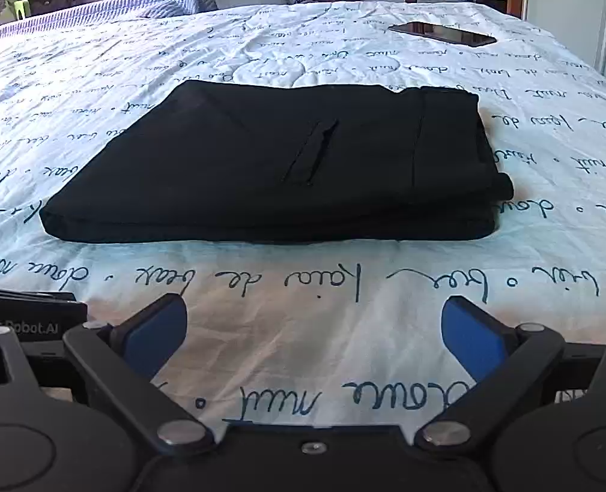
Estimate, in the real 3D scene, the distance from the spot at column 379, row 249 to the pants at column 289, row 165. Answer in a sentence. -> Measured point to point, the spot at column 379, row 249 and the pants at column 289, row 165 are 3.2 inches apart.
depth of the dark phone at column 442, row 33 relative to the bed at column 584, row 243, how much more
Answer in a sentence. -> The additional distance from the camera to the dark phone at column 442, row 33, beyond the bed at column 584, row 243, is 14.4 inches.
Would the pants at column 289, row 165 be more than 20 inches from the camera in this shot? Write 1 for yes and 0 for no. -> 0
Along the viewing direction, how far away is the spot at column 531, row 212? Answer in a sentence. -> In this image, the depth of the spot at column 531, row 212 is roughly 9.4 inches.
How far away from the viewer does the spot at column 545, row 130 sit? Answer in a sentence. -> The camera sees the spot at column 545, row 130 at a depth of 12.7 inches.
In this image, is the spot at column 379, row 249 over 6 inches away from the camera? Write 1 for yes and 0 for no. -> 1
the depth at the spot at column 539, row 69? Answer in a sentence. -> The scene depth at the spot at column 539, row 69 is 17.1 inches.
